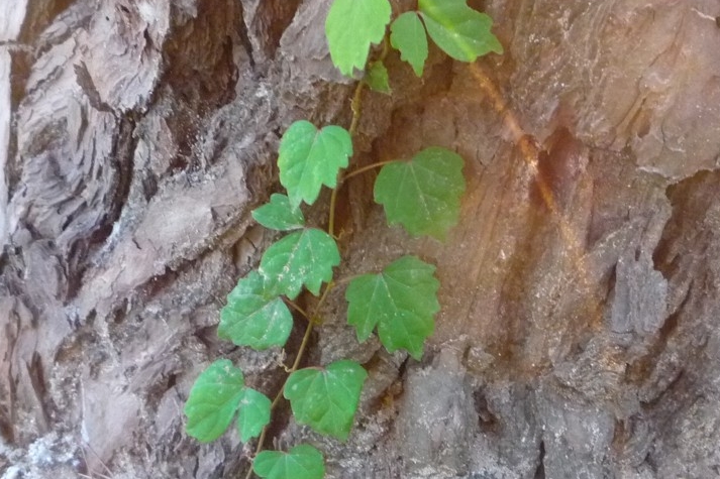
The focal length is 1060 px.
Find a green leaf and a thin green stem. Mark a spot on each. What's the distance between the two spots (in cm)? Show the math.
Green leaf: at (396, 305), depth ≈ 51.6 cm
Thin green stem: at (293, 369), depth ≈ 57.8 cm
Gap in the image plane ≈ 6.4 cm
Depth gap = 57.8 - 51.6 = 6.2 cm
Distance = √(gap in the image plane² + depth gap²) = √(6.4² + 6.2²) = 8.9 cm
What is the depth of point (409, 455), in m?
0.592
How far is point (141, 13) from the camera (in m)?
0.556
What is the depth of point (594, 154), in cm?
49.8
